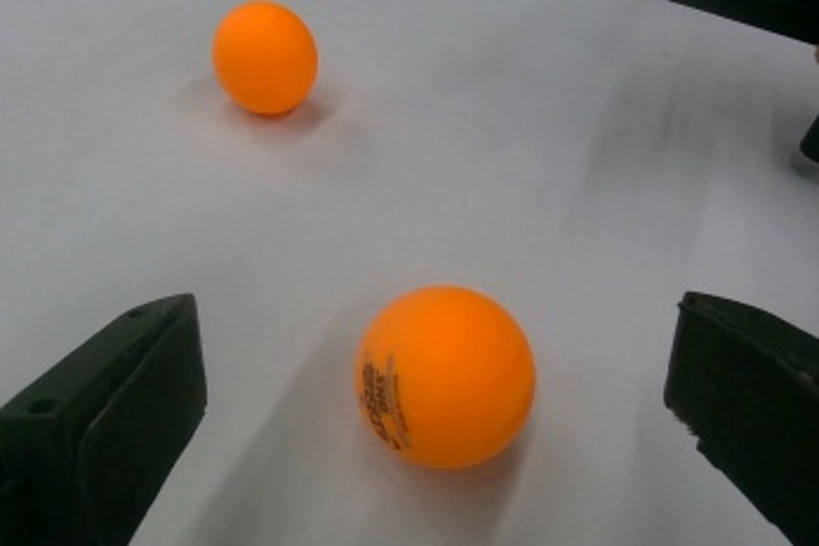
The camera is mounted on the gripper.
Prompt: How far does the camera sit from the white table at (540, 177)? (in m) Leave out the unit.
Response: 0.203

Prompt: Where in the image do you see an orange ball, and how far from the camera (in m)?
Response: (445, 377), 0.097 m

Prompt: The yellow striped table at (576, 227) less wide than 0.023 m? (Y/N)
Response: no yellow striped table visible

